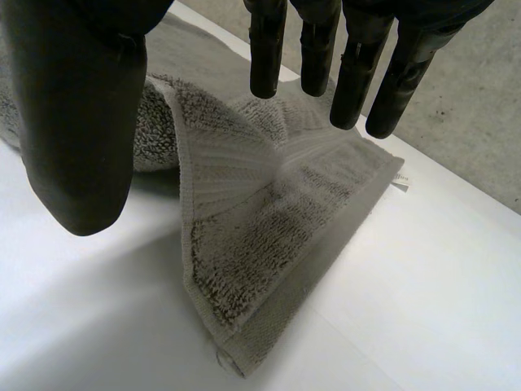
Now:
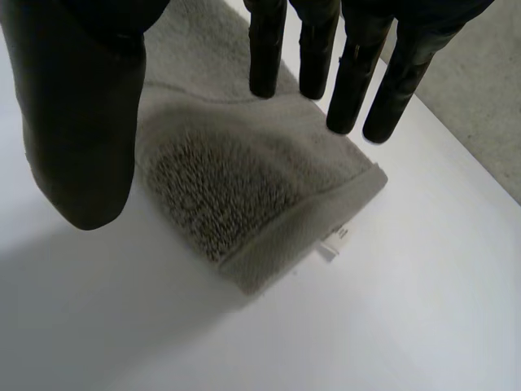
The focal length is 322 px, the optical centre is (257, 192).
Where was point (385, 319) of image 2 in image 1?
out of view
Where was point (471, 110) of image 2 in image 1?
[510, 173]
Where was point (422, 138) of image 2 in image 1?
[478, 218]
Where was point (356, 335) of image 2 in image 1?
out of view
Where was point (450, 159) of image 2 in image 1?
[515, 234]
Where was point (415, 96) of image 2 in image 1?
[445, 169]
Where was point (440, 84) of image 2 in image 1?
[468, 153]
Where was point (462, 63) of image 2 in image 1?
[486, 130]
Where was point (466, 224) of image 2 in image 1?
out of view
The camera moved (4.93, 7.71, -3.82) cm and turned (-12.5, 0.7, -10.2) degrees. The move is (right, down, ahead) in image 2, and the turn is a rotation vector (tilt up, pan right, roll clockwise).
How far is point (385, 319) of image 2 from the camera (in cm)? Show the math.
Match in image 1: out of view, so can't triangulate
Depth by eye ≈ 25.8 cm
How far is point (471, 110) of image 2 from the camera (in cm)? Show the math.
Match in image 1: (510, 173)
Lens distortion: small
Without the rotation = (510, 173) rotated by (12.5, -0.7, 10.2) degrees = (515, 148)
Shift in x = 515 − 471 = 44 px
Pixels from centre = 515 − 257 = 258 px
Depth = (focal length × move right − pixels from centre × move ahead) / shift = (322 × 4.93 − 258 × (-3.82)) / 44 = (1587.46 − (-985.56)) / 44 = 2573.02 / 44 = 58.5 cm
